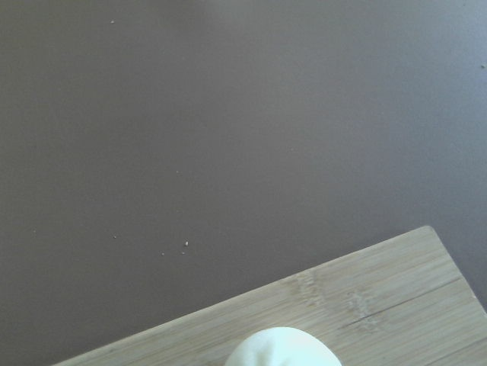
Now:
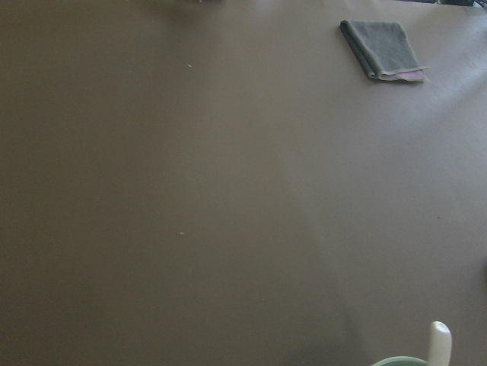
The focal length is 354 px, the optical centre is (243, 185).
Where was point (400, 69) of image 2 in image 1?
out of view
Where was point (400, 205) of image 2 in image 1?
out of view
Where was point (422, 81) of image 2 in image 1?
out of view
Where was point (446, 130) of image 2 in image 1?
out of view
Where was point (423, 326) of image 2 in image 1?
out of view
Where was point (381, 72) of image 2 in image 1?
out of view
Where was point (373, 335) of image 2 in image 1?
out of view
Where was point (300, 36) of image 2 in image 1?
out of view
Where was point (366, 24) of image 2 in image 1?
out of view
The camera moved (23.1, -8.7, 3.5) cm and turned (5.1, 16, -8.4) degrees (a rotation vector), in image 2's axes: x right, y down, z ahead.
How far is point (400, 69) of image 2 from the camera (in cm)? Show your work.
Same point in image 1: out of view, so can't triangulate
Depth ≈ 61.3 cm
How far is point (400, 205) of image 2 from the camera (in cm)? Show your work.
Same point in image 1: out of view, so can't triangulate
Depth ≈ 44.4 cm
